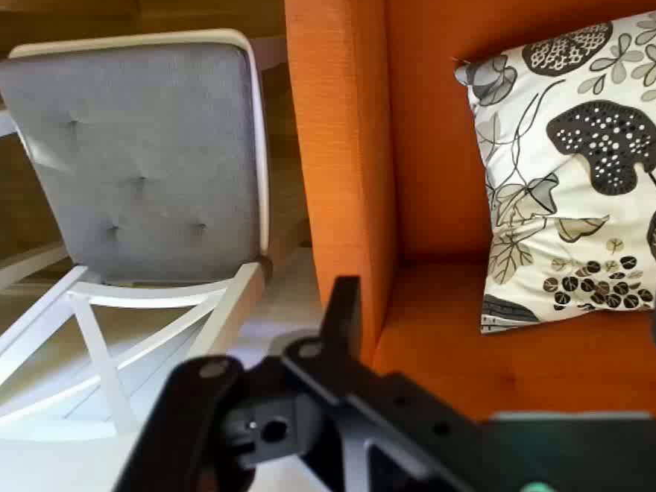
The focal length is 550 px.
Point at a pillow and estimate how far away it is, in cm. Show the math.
Pixel: (647, 172)
Opposite edges: (637, 311), (640, 14)
Size in the image = sqrt((640 - 637)^2 + (311 - 14)^2) = 297 px
Physical size ≈ 38.1 cm
Distance from the camera = focal length * physical size / size in the image = 550 * 38.1 / 297 = 70.6 cm
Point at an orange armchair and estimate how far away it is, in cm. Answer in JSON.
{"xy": [341, 105], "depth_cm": 64.7}
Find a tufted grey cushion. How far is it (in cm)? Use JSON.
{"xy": [144, 156], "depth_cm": 91.1}
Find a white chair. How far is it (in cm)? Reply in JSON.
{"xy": [107, 373], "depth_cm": 80.8}
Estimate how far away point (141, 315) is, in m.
0.942
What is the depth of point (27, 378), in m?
0.856
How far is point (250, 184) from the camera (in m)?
0.913
